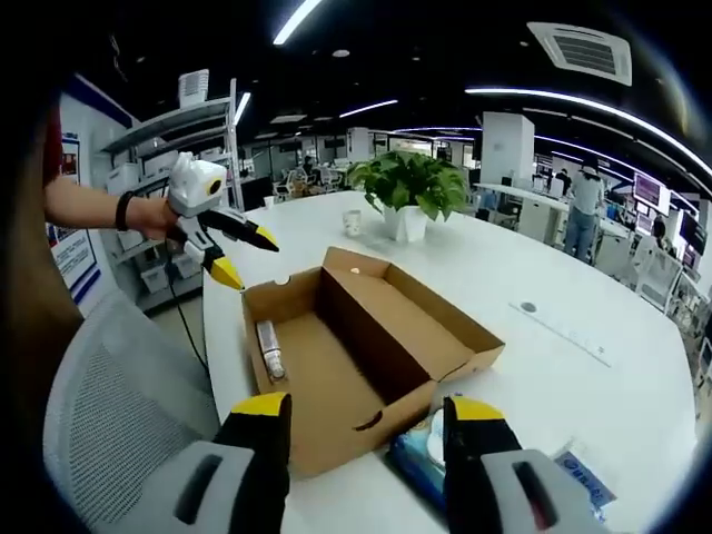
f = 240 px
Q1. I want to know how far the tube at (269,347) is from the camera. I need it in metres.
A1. 0.32 m

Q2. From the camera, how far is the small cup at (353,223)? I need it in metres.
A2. 0.80 m

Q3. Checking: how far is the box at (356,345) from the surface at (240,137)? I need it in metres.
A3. 6.73 m

